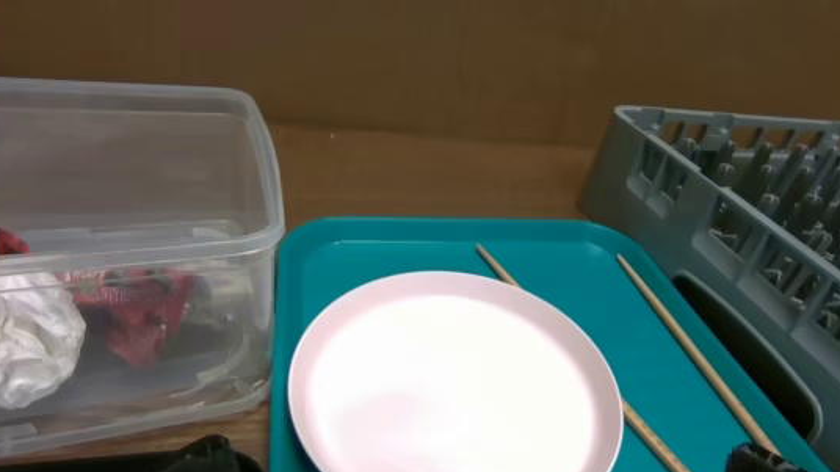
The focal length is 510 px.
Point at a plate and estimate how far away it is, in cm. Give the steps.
Location: (458, 414)
Opposite edges: (295, 352), (614, 458)
Size in the image = sqrt((614 - 295)**2 + (458 - 352)**2) = 336 px
Real size ~ 17.9 cm
Distance = focal length * real size / size in the image = 510 * 17.9 / 336 = 27.2 cm
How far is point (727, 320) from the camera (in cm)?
37.0
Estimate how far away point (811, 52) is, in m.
0.657
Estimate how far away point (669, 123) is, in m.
0.512
